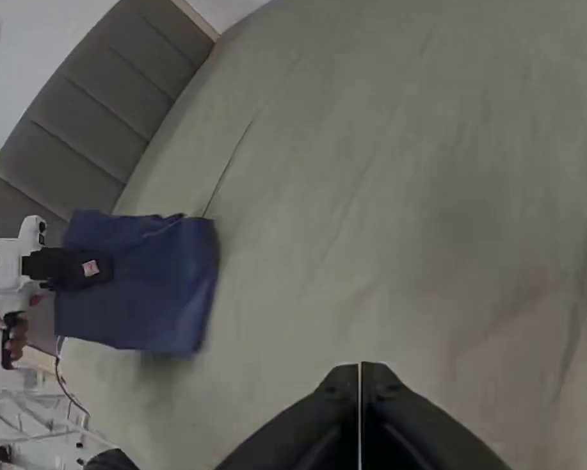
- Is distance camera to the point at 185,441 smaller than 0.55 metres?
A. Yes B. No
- A. Yes
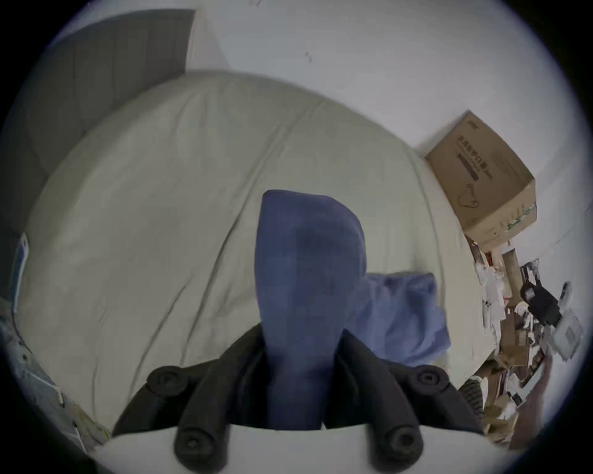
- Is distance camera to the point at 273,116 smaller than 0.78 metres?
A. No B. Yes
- B. Yes
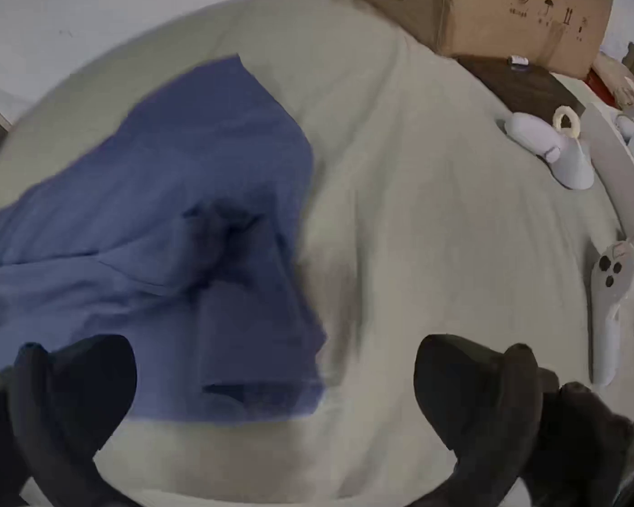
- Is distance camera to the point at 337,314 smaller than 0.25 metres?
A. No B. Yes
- B. Yes
